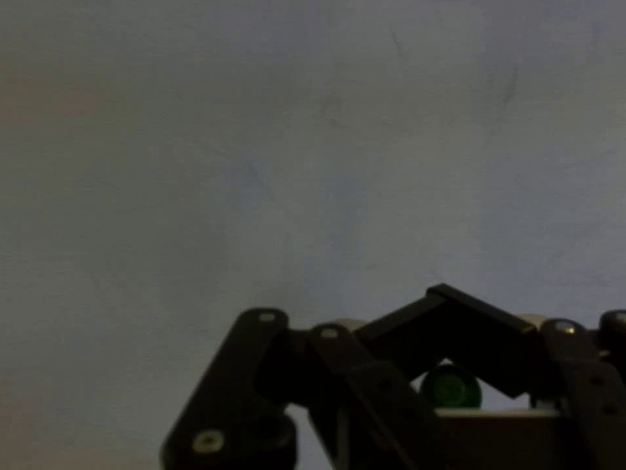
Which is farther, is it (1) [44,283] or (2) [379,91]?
(1) [44,283]

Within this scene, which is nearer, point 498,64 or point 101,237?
point 498,64

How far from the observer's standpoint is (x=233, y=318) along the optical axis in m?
0.232

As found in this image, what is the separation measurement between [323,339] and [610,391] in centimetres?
6.3

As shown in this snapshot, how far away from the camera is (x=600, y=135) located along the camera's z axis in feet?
0.671

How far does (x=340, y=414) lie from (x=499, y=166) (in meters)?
0.145

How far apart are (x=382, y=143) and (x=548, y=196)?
80 mm

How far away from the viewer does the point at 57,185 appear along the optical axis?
0.725 feet

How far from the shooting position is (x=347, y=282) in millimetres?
225

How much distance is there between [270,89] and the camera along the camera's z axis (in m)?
0.208

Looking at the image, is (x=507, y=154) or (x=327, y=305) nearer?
(x=507, y=154)

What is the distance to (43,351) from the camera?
0.239m

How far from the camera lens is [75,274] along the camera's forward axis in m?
0.230

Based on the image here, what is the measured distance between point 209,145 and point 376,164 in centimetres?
7.4

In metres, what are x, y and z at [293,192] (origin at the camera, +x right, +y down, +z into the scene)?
(-0.008, -0.019, 0.218)

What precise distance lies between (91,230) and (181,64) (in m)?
0.085

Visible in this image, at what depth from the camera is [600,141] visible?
8.07 inches

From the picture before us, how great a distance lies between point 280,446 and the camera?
8.7 cm

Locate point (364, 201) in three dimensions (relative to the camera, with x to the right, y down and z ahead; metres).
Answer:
(0.024, -0.015, 0.217)

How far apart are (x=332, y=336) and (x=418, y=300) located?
0.040 metres

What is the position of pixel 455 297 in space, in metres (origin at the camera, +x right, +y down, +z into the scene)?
(0.043, 0.019, 0.143)
